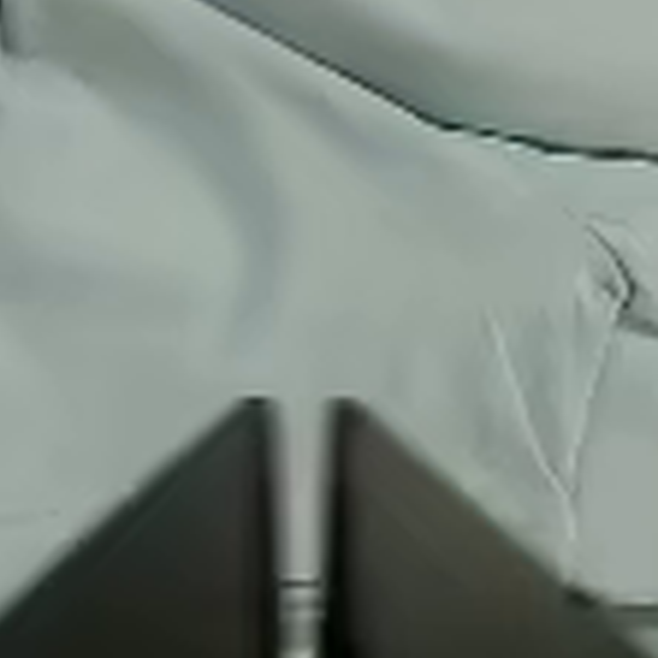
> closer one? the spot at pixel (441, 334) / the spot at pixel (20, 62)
The spot at pixel (20, 62).
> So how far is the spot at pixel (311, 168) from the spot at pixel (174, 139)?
Roughly 3.4 centimeters in a straight line.
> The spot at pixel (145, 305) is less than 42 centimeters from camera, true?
Yes
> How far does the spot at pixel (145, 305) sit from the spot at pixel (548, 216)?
Close to 11.0 centimeters.
